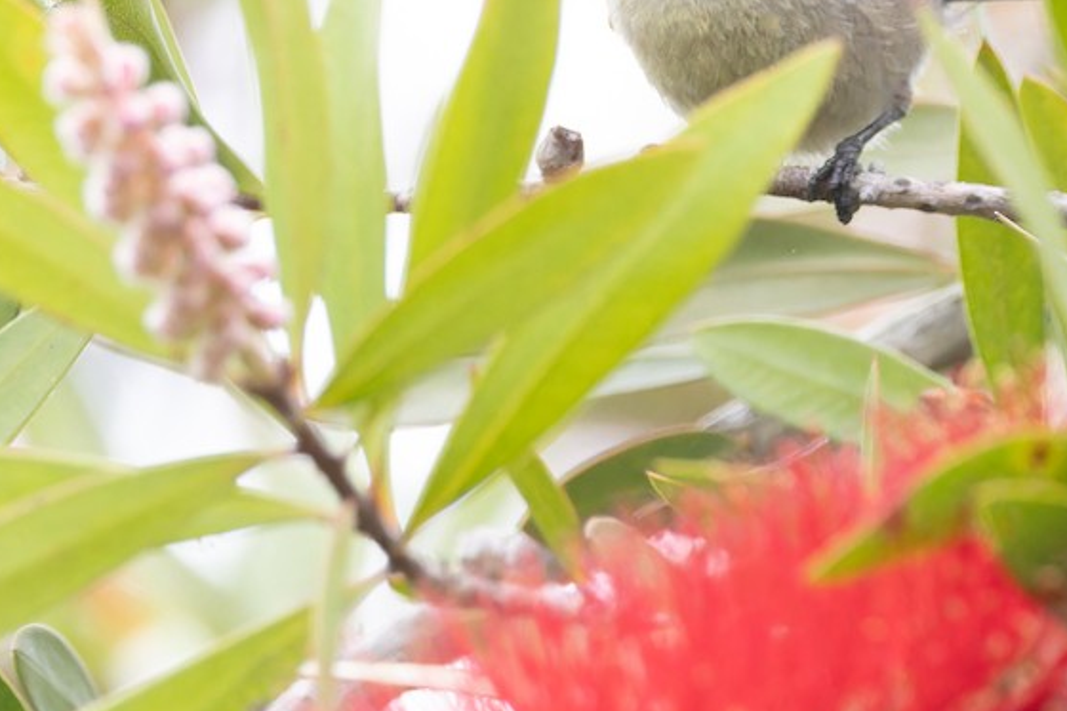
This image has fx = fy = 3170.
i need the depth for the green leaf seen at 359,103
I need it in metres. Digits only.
0.37
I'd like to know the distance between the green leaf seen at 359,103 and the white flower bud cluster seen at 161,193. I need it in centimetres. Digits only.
6
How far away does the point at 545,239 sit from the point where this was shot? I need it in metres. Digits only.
0.34
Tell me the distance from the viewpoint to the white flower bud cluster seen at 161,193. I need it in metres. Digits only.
0.31
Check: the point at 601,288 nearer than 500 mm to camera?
yes
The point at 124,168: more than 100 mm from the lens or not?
yes
